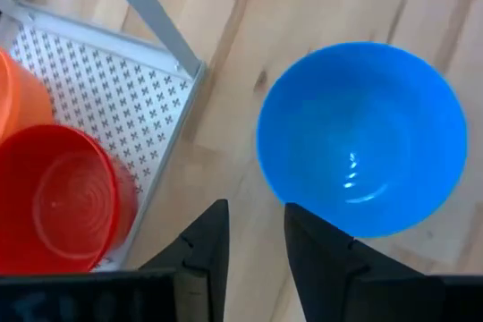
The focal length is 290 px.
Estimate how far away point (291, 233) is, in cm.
9.4
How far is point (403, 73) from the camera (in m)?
0.18
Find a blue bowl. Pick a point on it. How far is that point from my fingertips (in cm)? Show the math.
Where the fingertips would meet: at (260, 214), depth ~ 11.0 cm
Blue bowl: at (362, 139), depth ~ 21.4 cm
Forward = object depth - fingertip depth = 21.4 - 11.0 = 10.4 cm
Right of the fingertips ~ 8.6 cm
Down from the fingertips ~ -3.7 cm
Straight-line distance = sqrt(forward**2 + right**2 + down**2) = sqrt(10.4**2 + 8.6**2 + (-3.7)**2) = 14.0 cm
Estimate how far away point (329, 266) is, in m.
0.07
